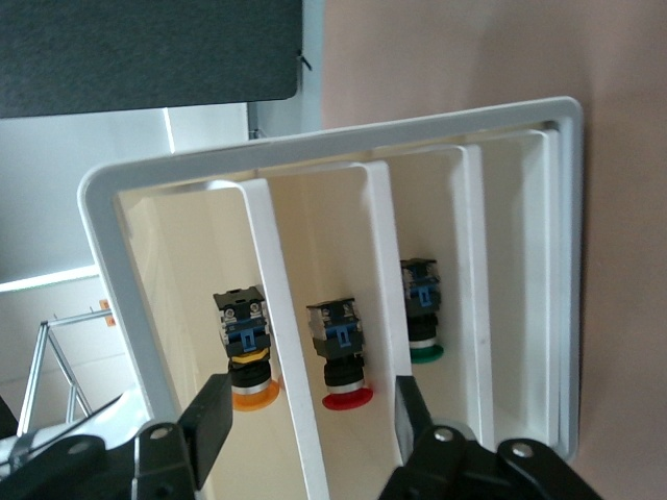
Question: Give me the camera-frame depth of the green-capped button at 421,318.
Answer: 0.314 m

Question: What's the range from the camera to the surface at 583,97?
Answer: 0.265 m

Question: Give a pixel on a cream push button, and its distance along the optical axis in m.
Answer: I don't see a cream push button.

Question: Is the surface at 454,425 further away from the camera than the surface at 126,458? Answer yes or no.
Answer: yes

